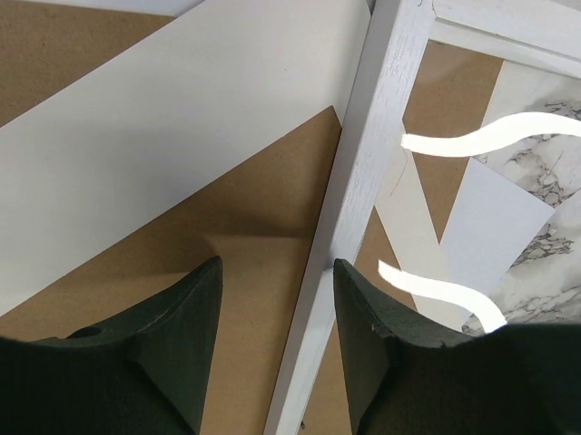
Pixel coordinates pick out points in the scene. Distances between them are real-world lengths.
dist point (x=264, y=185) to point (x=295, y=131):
2.4 centimetres
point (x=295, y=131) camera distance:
13.5 centimetres
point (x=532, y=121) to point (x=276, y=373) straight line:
19.2 centimetres
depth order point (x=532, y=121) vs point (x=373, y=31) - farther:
point (x=532, y=121)
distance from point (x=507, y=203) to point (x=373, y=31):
13.4 centimetres
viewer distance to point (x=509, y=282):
24.4 centimetres
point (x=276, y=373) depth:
20.6 centimetres
